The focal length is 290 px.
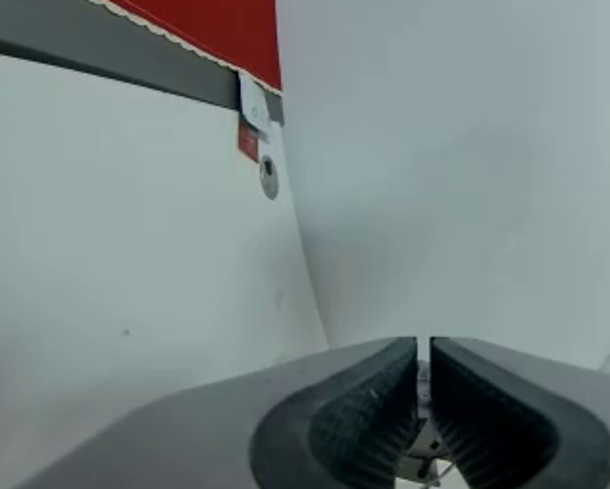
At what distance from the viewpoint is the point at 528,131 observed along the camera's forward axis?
35.5 cm

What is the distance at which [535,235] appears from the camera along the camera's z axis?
1.329 ft

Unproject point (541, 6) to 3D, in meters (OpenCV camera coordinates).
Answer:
(0.368, -0.411, 0.274)

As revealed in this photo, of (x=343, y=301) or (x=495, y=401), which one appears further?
(x=343, y=301)

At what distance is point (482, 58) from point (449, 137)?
0.151 m

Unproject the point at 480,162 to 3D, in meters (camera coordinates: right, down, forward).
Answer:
(0.281, -0.132, 0.401)

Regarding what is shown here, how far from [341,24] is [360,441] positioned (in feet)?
1.787

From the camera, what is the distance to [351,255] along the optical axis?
0.528 meters

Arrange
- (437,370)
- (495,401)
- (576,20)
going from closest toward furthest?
(495,401) < (437,370) < (576,20)

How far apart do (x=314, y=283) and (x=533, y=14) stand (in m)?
0.642

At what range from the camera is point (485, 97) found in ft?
1.195

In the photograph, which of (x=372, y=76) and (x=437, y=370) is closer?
(x=437, y=370)

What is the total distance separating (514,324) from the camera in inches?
18.59

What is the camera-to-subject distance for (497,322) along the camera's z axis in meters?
0.482

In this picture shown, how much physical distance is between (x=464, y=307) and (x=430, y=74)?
0.434 m

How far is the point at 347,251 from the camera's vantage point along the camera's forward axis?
52.8 centimetres

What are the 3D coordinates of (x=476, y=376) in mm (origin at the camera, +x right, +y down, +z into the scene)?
(46, 41, 72)

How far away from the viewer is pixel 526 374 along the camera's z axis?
62 mm

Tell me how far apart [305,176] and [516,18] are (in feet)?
1.542

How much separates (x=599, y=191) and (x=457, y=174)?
290mm

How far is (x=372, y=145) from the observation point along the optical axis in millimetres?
455

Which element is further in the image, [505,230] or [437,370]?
[505,230]

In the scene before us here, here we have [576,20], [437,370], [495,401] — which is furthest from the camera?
[576,20]
